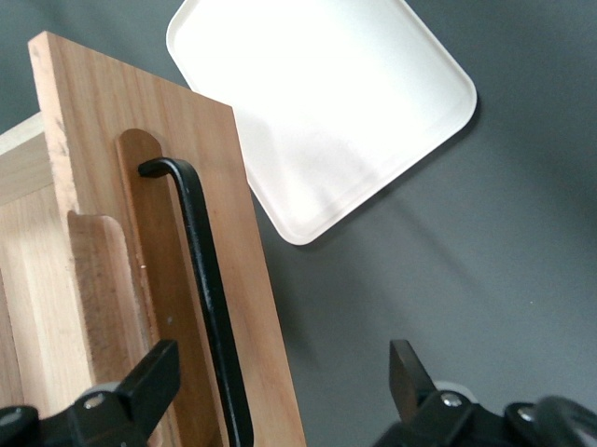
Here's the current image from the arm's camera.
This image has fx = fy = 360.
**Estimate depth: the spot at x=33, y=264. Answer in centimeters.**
roughly 31.3 cm

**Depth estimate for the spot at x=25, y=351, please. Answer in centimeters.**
roughly 32.8 cm

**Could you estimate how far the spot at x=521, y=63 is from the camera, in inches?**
roughly 13.2 in

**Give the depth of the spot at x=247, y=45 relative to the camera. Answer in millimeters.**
roughly 464 mm

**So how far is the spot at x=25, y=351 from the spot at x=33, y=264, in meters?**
roughly 0.086 m

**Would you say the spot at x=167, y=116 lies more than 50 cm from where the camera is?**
no

